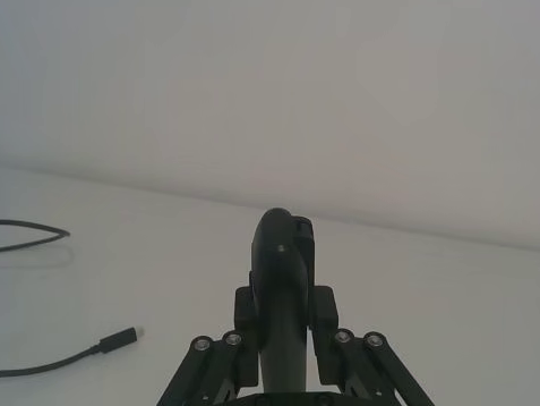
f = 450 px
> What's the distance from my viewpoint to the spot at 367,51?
49.7 centimetres
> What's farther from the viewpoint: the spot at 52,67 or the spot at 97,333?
The spot at 52,67
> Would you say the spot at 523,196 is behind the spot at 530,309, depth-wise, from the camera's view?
Yes
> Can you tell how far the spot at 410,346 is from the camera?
36.5 centimetres
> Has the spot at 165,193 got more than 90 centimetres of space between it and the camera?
No
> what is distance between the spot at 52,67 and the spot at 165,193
24.8 centimetres
